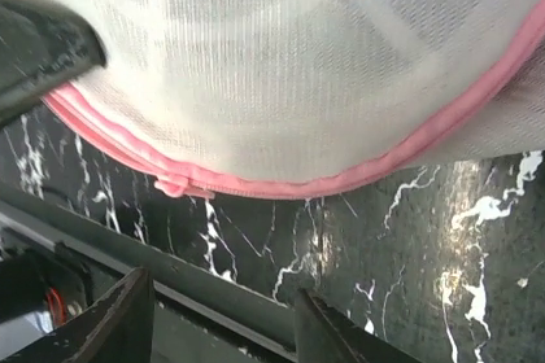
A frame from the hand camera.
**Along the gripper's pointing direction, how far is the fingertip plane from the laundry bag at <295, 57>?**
I'd say 1.6 centimetres.

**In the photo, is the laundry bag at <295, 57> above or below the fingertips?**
In the photo, the laundry bag at <295, 57> is above the fingertips.

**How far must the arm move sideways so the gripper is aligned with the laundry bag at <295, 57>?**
Probably 1.7 centimetres right.

